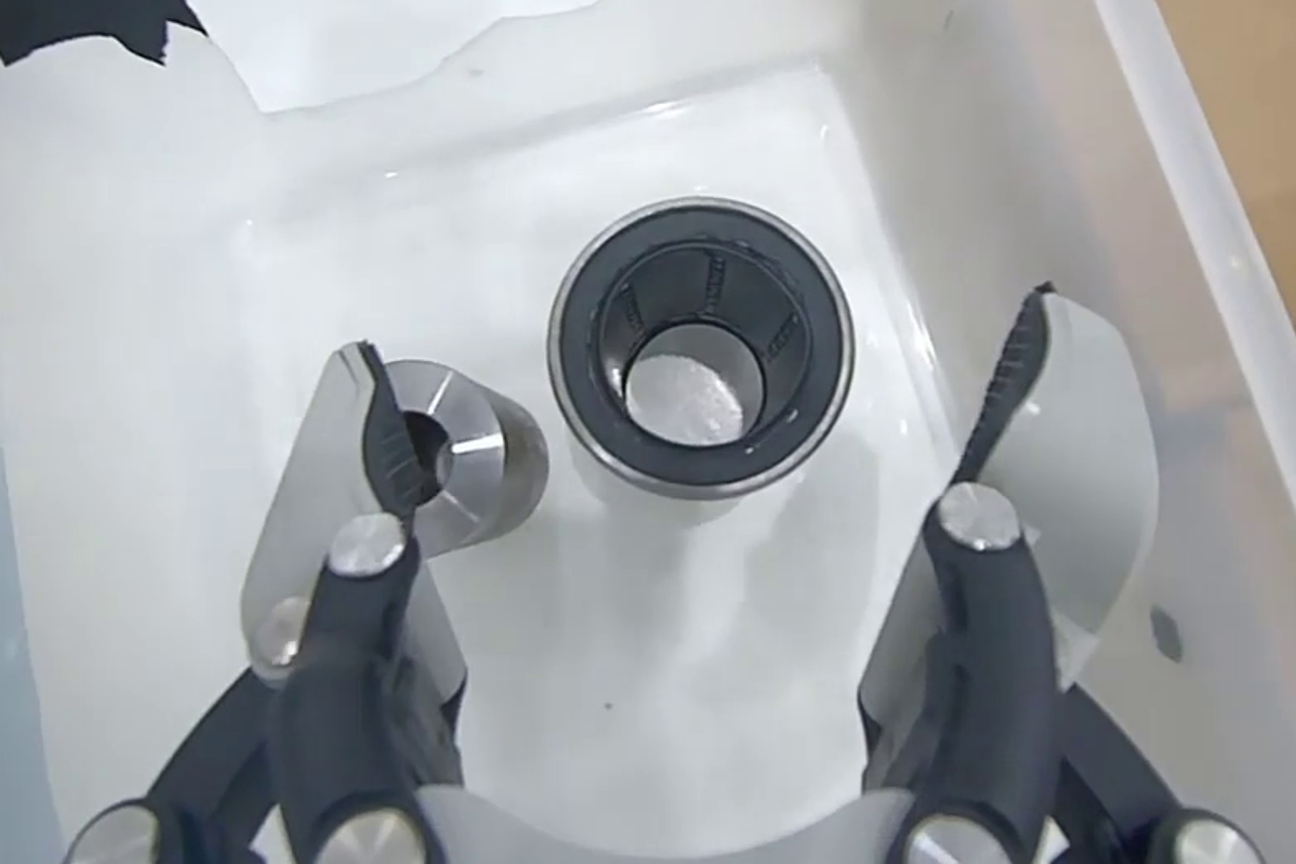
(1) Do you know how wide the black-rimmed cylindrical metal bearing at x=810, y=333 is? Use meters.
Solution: 0.051 m
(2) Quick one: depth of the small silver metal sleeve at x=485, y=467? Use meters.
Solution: 0.146 m
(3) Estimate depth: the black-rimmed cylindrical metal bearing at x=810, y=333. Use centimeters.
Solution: 13.2 cm
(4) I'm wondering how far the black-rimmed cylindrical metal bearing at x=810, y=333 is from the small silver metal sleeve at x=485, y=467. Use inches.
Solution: 2.6 in
